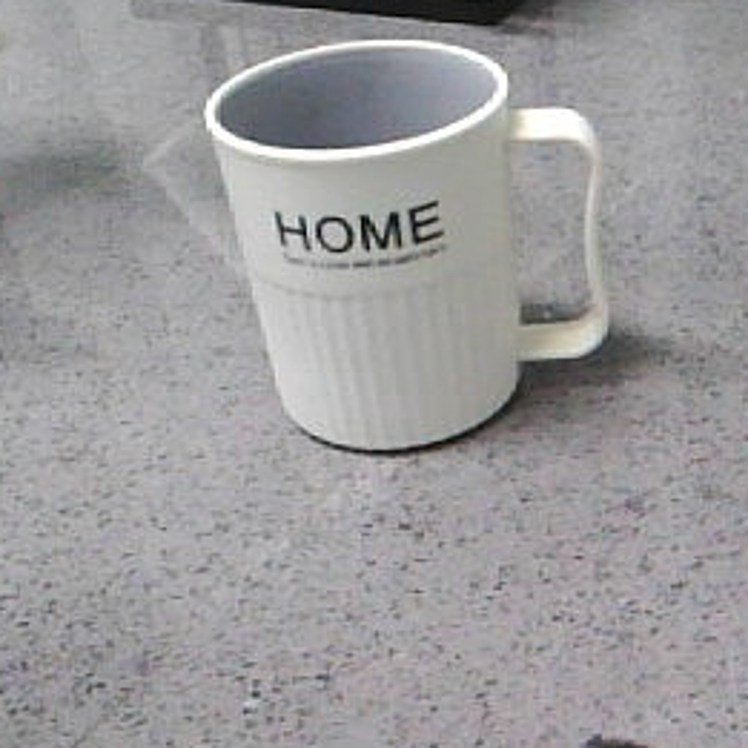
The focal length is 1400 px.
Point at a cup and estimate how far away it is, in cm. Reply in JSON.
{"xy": [336, 230], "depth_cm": 35.3}
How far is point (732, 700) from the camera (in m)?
0.319
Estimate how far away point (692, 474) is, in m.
0.389
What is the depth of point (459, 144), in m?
0.351
